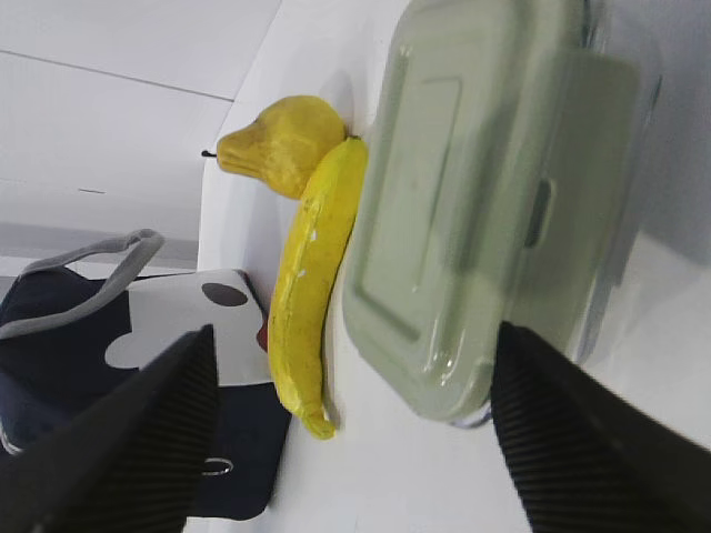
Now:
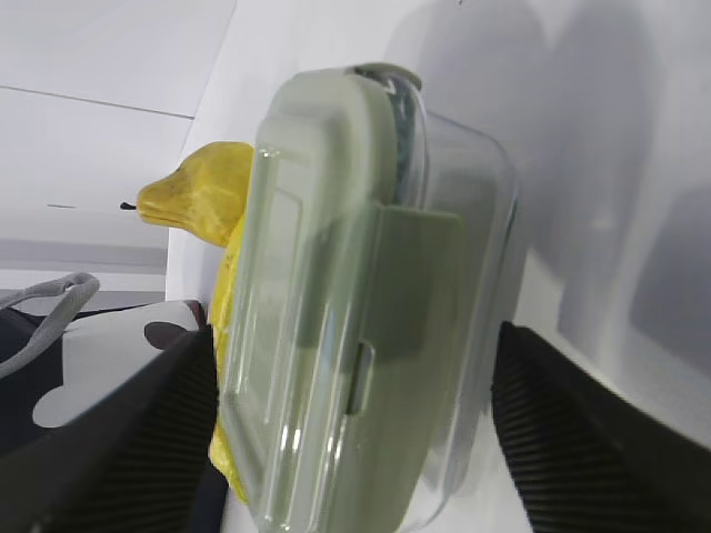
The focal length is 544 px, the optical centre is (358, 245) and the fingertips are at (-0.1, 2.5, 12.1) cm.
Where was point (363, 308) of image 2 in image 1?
[549, 146]
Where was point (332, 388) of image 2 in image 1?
[514, 223]
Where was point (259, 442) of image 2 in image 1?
[406, 311]
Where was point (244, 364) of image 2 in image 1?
[376, 255]
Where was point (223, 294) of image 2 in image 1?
[301, 238]
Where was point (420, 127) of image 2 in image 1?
out of view
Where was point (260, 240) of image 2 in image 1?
[396, 135]
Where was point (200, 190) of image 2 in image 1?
[279, 138]
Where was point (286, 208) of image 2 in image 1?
[438, 91]
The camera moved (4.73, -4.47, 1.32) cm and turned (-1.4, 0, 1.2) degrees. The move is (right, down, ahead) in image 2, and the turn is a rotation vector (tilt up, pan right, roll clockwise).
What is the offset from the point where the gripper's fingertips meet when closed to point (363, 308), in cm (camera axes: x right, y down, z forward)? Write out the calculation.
Same point in image 1: (549, 146)
Lens distortion: small
With the camera's turn undone = (549, 146) rotated by (1.4, 0, -1.2) degrees = (548, 128)
Shift in x = 548 - 363 = 185 px
Pixels from centre = 548 - 358 = 190 px
Depth = (focal length * move right - pixels from centre * move ahead) / shift = (544 * 4.73 - 190 * 1.32) / 185 = (2573.12 - 250.8) / 185 = 2322.32 / 185 = 12.6 cm
Right of the camera = (x - centre x) * depth / focal length = (363 - 358) * 12.6 / 544 = 0.1 cm
Down from the camera = (y - centre y) * depth / focal length = (308 - 245) * 12.6 / 544 = 1.5 cm
From the fingertips = (right, down, depth) - fingertips = (0.1, 1.5, 12.6) - (-0.1, 2.5, 12.1) = (0.2, -1.0, 0.5) cm
Between the fingers? maybe
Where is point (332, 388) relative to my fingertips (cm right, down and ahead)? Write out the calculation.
Same point in image 1: (514, 223)
Lens distortion: small
With the camera's turn undone = (514, 223) rotated by (1.4, 0, -1.2) degrees = (514, 206)
Shift in x = 514 - 332 = 182 px
Pixels from centre = 514 - 358 = 156 px
Depth = (focal length * move right - pixels from centre * move ahead) / shift = (544 * 4.73 - 156 * 1.32) / 182 = (2573.12 - 205.92) / 182 = 2367.2 / 182 = 13.0 cm
Right of the camera = (x - centre x) * depth / focal length = (332 - 358) * 13.0 / 544 = -0.6 cm
Down from the camera = (y - centre y) * depth / focal length = (388 - 245) * 13.0 / 544 = 3.4 cm
From the fingertips = (right, down, depth) - fingertips = (-0.6, 3.4, 13.0) - (-0.1, 2.5, 12.1) = (-0.5, 0.9, 0.9) cm
Between the fingers? maybe
